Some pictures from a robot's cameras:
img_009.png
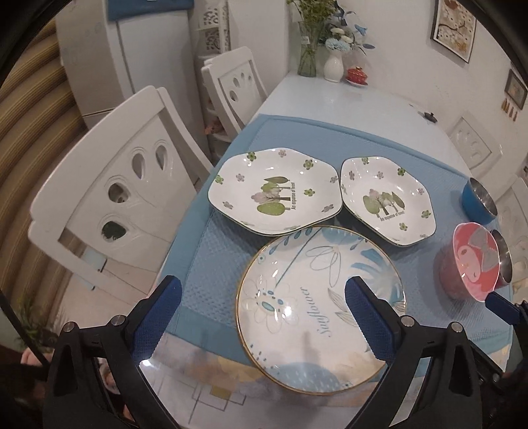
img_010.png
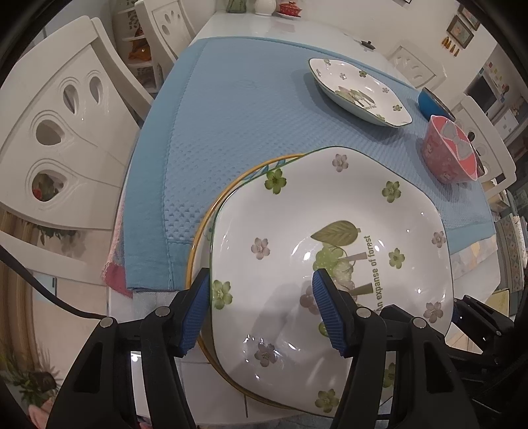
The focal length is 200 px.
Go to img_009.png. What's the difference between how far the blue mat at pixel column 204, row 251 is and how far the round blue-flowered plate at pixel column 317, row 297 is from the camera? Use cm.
approximately 3.8 centimetres
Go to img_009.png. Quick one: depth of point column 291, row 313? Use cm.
approximately 19.3 centimetres
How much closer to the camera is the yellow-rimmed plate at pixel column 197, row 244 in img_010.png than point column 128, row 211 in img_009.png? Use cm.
15.8 centimetres
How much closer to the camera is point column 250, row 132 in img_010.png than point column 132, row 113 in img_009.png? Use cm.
6.0 centimetres
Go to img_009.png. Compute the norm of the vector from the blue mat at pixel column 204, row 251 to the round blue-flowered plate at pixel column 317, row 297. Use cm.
approximately 14.5 centimetres
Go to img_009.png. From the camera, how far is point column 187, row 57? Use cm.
approximately 76.7 centimetres
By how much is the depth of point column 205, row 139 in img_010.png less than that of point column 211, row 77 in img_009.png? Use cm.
21.6 centimetres
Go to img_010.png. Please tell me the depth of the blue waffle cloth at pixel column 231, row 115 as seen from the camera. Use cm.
approximately 19.0 centimetres
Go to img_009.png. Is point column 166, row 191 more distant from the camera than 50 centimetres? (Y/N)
N
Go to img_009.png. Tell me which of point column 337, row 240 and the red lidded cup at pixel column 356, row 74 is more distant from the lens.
the red lidded cup at pixel column 356, row 74
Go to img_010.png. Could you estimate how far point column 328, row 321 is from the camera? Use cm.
approximately 8.3 centimetres
